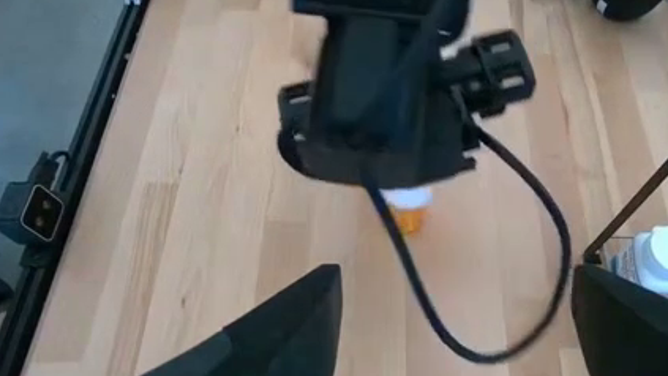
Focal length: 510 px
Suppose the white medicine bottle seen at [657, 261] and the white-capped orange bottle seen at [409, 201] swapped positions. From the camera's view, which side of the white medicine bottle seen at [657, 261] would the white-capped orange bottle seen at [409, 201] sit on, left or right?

right

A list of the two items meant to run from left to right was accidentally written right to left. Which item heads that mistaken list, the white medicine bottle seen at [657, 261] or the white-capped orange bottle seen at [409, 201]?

the white medicine bottle

